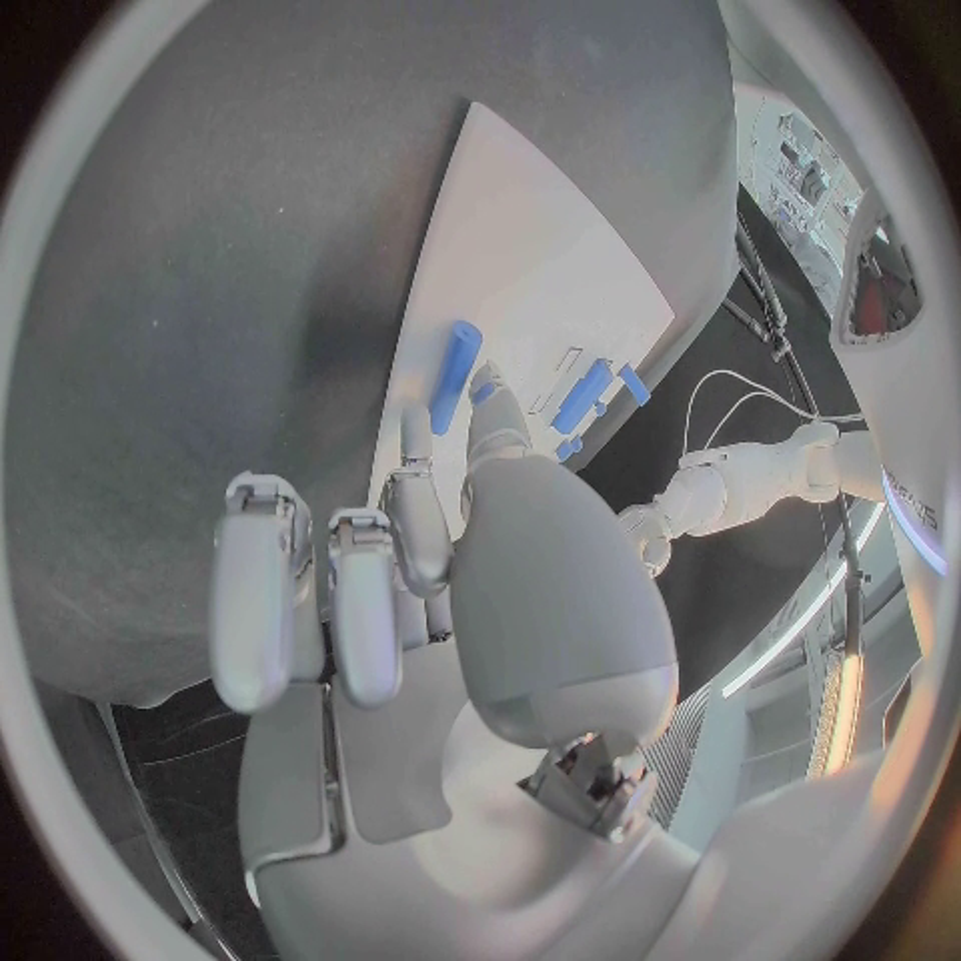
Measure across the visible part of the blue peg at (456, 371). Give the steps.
Real span ≈ 5.1 cm
Endpoints: (438, 435), (470, 323)
Span in pixels = sqrt((470 - 438)^2 + (435 - 323)^2) = 116 px
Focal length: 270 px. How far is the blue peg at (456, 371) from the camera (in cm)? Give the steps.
Distance = focal length * real span / span in pixels = 270 * 5.1 / 116 = 11.9 cm
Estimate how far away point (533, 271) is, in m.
0.112
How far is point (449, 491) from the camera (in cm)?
25.9
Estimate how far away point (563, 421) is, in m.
0.220
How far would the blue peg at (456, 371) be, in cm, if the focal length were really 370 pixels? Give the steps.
Distance = focal length * real span / span in pixels = 370 * 5.1 / 116 = 16.3 cm
